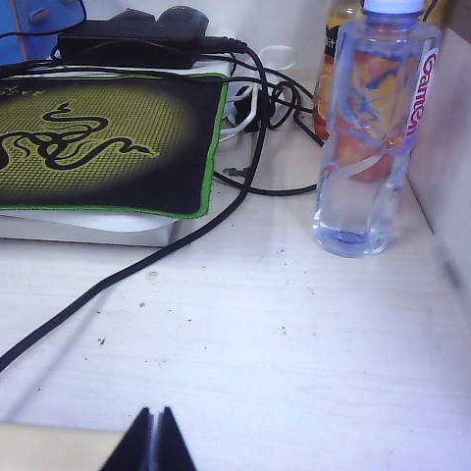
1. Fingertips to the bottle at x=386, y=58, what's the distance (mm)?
about 237 mm
